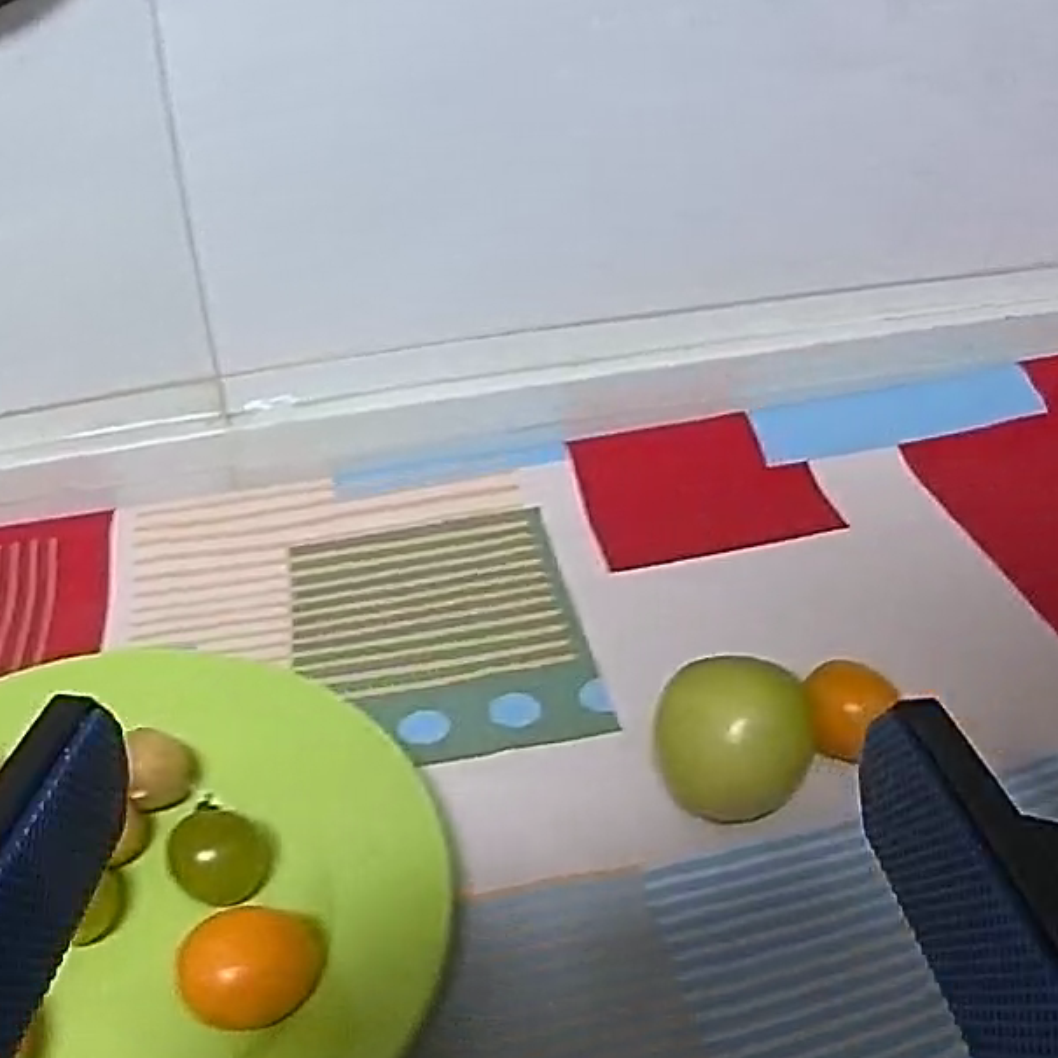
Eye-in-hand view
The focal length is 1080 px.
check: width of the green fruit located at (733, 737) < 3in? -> Yep.
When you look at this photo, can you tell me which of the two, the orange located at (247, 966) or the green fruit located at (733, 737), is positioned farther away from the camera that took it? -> The green fruit.
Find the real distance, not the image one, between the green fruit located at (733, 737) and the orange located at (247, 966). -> Approximately 5.8in.
